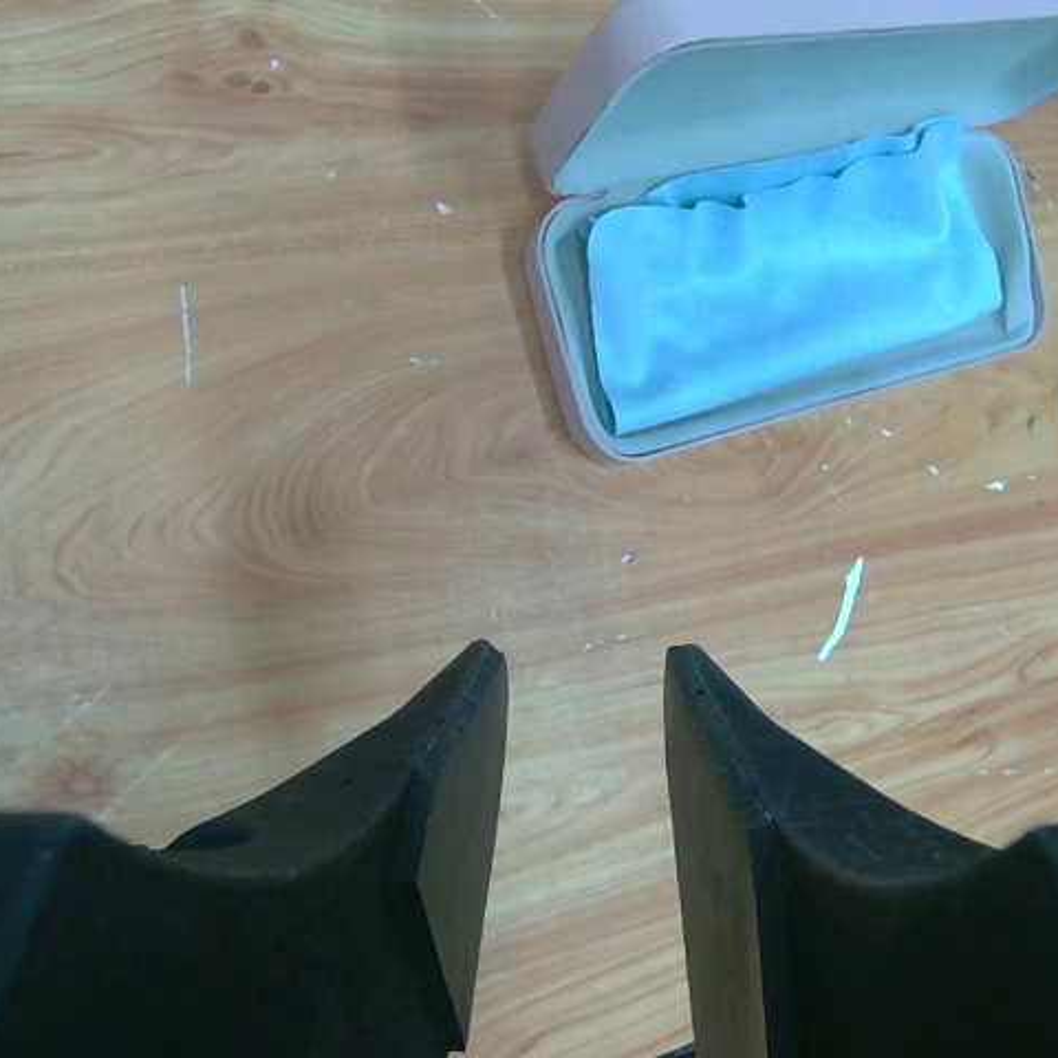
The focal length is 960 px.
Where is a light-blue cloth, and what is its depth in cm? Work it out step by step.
Position in the image: (785, 265)
Edge pixels: (755, 163), (815, 373)
Apparent span = √((815 - 755)² + (373 - 163)²) = 218 px
Actual span ≈ 5.9 cm
Depth = focal length · actual span / apparent span = 960 · 5.9 / 218 = 26.0 cm
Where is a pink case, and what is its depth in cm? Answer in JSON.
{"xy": [675, 98], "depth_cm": 21.0}
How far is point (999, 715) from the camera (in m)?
0.309
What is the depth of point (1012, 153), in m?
0.312
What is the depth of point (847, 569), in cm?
28.7
